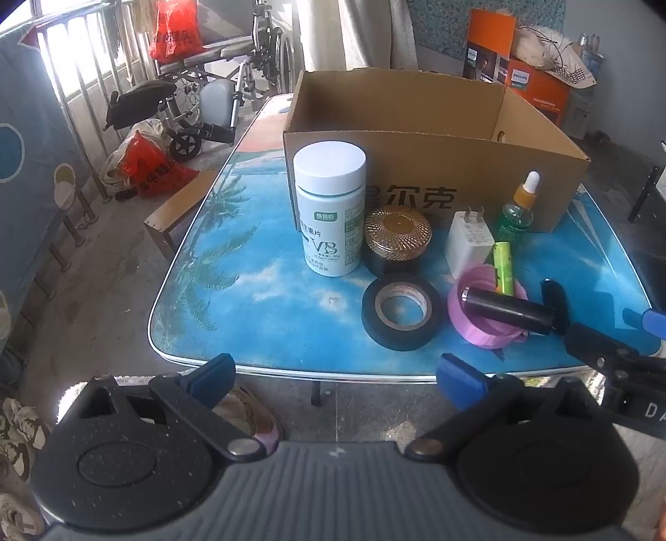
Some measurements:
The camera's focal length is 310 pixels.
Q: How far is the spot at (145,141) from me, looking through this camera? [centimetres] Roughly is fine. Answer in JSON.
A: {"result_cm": 104}
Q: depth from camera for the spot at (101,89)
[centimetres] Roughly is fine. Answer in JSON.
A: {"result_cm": 102}
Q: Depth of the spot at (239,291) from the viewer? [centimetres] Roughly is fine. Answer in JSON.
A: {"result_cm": 27}
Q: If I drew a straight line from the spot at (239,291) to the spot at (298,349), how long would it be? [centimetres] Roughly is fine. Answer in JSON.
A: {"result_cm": 8}
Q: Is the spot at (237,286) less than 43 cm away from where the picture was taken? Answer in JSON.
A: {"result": true}
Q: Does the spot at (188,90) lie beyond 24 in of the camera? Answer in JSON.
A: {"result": true}
